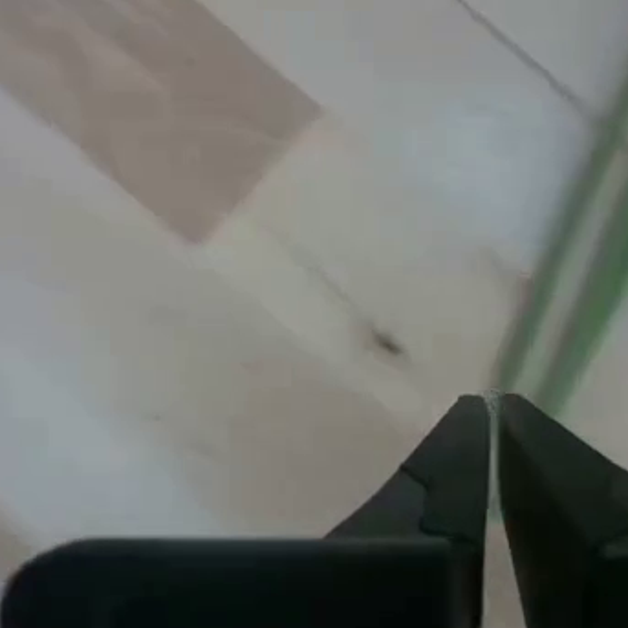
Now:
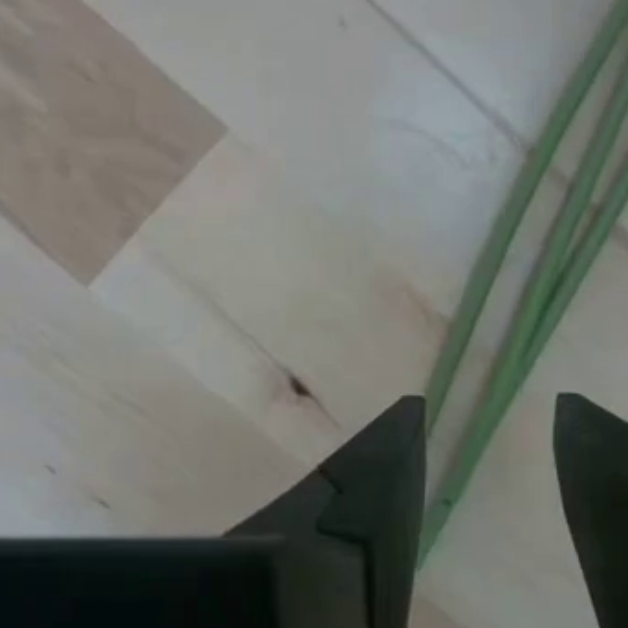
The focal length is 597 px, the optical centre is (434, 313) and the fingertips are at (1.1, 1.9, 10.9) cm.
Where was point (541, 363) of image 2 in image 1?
[617, 321]
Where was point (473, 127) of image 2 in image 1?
[546, 103]
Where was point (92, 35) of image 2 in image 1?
[201, 27]
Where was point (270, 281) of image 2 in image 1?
[361, 245]
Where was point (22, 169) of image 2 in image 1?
[141, 146]
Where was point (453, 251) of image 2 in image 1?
[529, 217]
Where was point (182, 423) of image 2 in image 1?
[279, 377]
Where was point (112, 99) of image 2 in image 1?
[219, 83]
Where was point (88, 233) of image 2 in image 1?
[198, 203]
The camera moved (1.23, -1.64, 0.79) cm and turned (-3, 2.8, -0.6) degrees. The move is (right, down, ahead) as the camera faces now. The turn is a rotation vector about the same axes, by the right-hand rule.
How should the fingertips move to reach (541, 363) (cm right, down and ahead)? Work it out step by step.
Match in image 1: (617, 321)
Lens distortion: small
Corrected for the turn = (617, 321) rotated by (3, -2.8, 0.6) degrees = (586, 292)
Parallax in y = 292 − 363 = -71 px
Pixels from centre = 292 − 313 = -21 px
Depth = (focal length × move down − pixels from centre × move ahead) / parallax = (597 × (-1.64) − (-21) × 0.79) / (-71) = (-979.08 − (-16.59)) / (-71) = -962.49 / (-71) = 13.6 cm
Right of the camera = (x − centre x) × depth / focal length = (541 − 434) × 13.6 / 597 = 2.4 cm
Down from the camera = (y − centre y) × depth / focal length = (363 − 313) × 13.6 / 597 = 1.1 cm
From the fingertips = (right, down, depth) − fingertips = (2.4, 1.1, 13.6) − (1.1, 1.9, 10.9) = (1.3, -0.8, 2.7) cm
Is that point where the fingertips would close? no
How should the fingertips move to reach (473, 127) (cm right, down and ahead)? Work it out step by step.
Match in image 1: (546, 103)
Lens distortion: small
Corrected for the turn = (546, 103) rotated by (3, -2.8, 0.6) degrees = (520, 70)
Parallax in y = 70 − 127 = -57 px
Pixels from centre = 70 − 313 = -243 px
Depth = (focal length × move down − pixels from centre × move ahead) / parallax = (597 × (-1.64) − (-243) × 0.79) / (-57) = (-979.08 − (-191.97)) / (-57) = -787.11 / (-57) = 13.8 cm
Right of the camera = (x − centre x) × depth / focal length = (473 − 434) × 13.8 / 597 = 0.9 cm
Down from the camera = (y − centre y) × depth / focal length = (127 − 313) × 13.8 / 597 = -4.3 cm
From the fingertips = (right, down, depth) − fingertips = (0.9, -4.3, 13.8) − (1.1, 1.9, 10.9) = (-0.2, -6.2, 2.9) cm
Is that point where the fingertips would close? no
